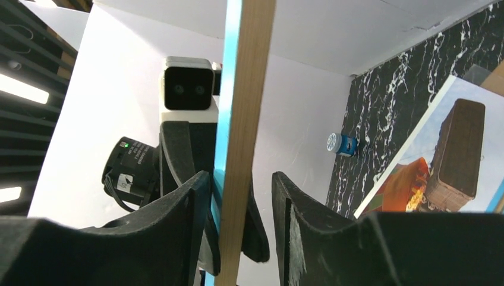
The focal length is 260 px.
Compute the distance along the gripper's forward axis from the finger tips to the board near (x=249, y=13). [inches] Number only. 1
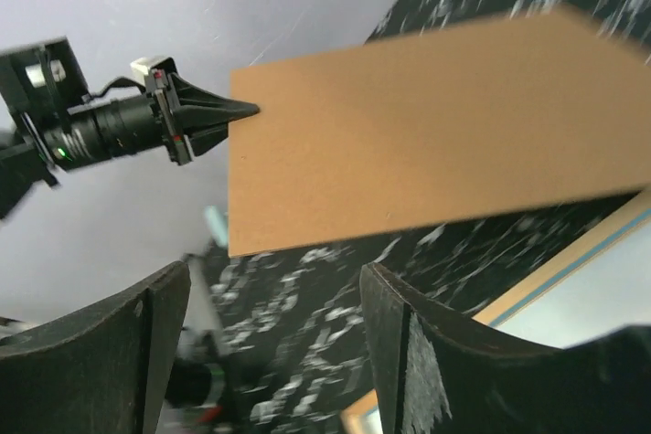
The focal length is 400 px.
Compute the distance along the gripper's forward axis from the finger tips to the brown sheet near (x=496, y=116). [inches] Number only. 8
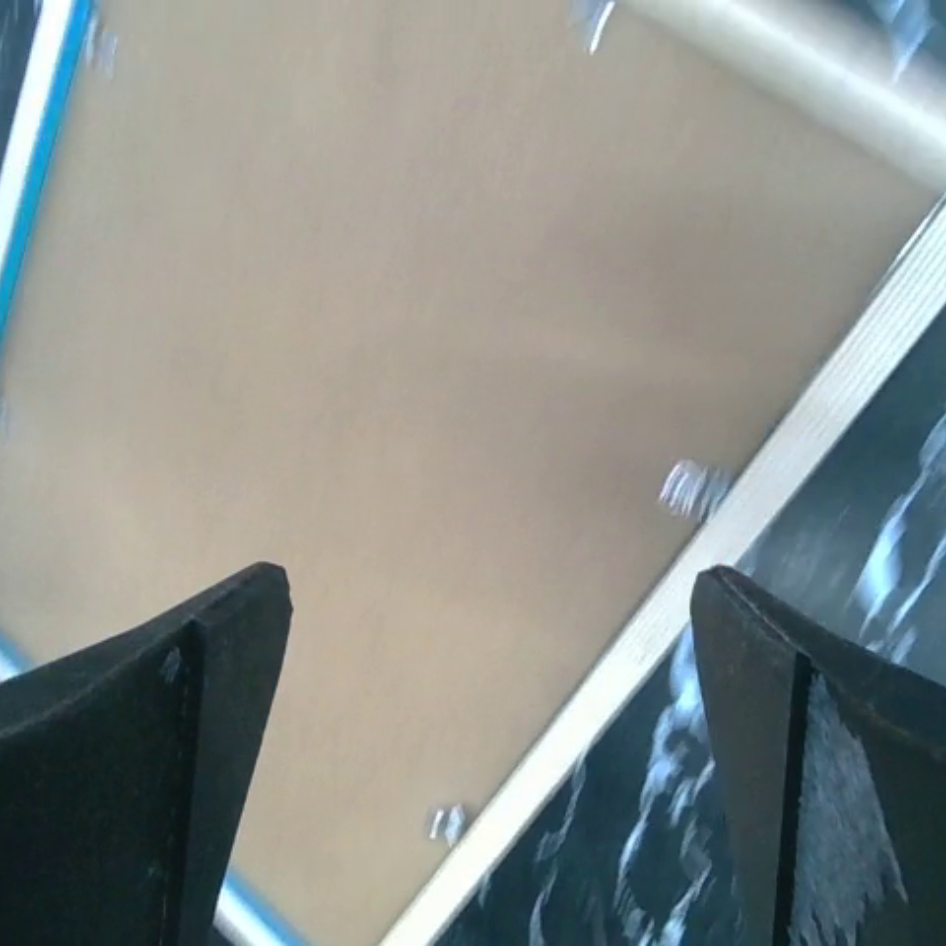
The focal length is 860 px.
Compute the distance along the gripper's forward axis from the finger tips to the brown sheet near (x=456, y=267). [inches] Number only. 6
